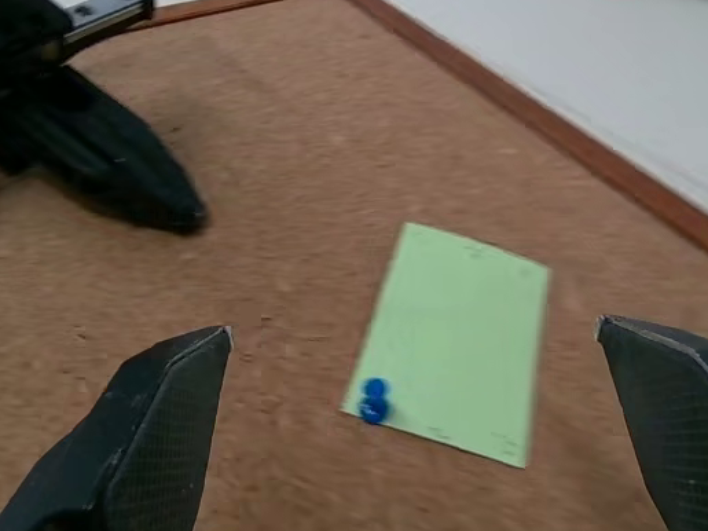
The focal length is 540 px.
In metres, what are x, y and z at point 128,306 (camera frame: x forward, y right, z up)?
(0.167, -0.070, -0.013)

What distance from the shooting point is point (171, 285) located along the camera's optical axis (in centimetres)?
17.4

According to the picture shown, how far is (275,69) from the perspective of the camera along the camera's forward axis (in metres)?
0.271

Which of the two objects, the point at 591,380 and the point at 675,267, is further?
the point at 675,267

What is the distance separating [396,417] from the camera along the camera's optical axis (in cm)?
14.4

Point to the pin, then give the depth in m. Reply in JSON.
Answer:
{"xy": [373, 402], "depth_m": 0.142}

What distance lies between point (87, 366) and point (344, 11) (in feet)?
0.835

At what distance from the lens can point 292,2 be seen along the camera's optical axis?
327mm

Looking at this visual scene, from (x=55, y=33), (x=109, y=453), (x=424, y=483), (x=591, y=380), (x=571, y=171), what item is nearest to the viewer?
(x=109, y=453)

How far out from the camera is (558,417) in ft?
0.480

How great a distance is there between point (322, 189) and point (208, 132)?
0.062 metres

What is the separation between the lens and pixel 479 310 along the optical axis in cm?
17.0

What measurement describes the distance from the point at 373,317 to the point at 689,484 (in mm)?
105

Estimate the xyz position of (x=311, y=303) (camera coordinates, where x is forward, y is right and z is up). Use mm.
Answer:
(171, -13, -12)

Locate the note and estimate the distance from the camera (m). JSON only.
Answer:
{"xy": [468, 337], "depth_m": 0.163}

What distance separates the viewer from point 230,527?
124 millimetres

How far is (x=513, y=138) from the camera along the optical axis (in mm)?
238

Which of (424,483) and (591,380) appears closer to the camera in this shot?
(424,483)
